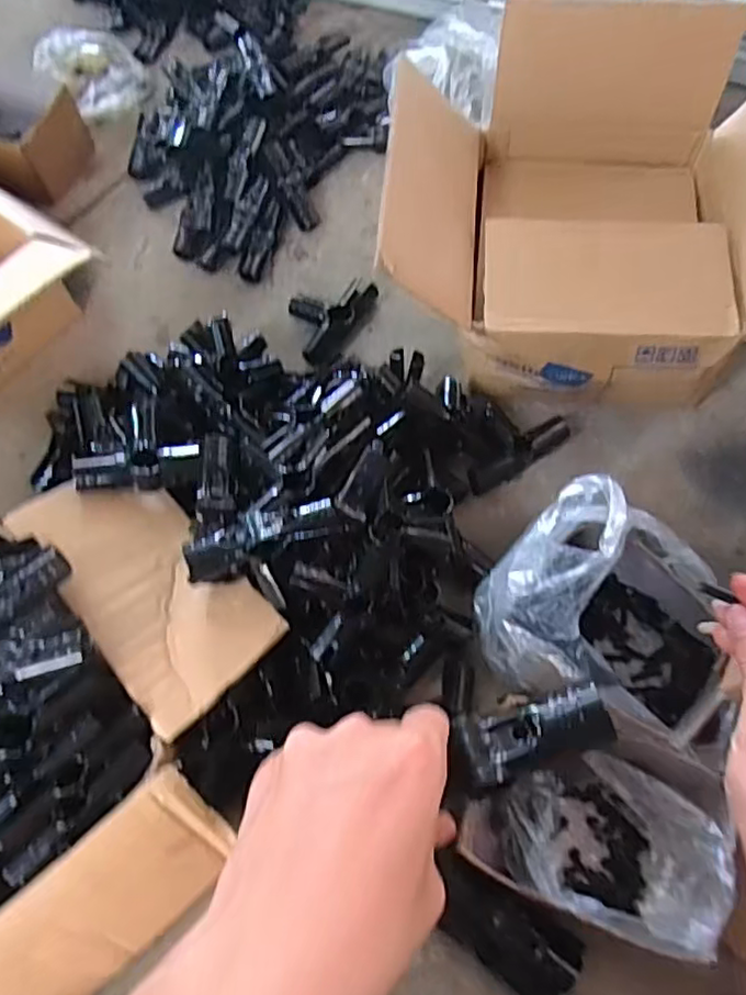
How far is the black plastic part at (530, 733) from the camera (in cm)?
31.7
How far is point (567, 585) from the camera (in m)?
0.602
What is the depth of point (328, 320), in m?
0.873
